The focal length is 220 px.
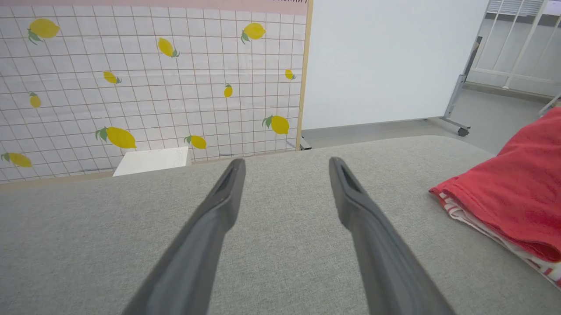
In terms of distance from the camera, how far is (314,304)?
0.178 meters

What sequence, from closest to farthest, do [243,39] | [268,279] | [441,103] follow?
[268,279] < [243,39] < [441,103]

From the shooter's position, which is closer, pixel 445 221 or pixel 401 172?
pixel 445 221

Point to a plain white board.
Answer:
(385, 61)

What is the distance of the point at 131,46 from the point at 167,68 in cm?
11.0

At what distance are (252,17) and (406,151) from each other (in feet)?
2.001

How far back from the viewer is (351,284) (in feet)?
0.634

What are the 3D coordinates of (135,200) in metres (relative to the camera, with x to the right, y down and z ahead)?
(-0.193, 0.068, 0.279)

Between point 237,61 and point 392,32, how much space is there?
812 mm

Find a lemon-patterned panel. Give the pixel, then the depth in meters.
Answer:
(153, 87), 0.695 meters

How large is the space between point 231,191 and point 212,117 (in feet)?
2.533

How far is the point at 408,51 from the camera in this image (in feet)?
3.667

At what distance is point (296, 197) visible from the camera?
291 millimetres

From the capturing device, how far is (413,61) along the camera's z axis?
1158mm

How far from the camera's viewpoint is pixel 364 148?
0.449 meters

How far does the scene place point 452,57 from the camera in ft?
4.021

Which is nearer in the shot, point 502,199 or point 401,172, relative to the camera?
point 502,199

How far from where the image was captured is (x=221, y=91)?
0.769m

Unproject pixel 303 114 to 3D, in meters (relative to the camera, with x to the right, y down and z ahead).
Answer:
(0.124, -0.185, 1.119)
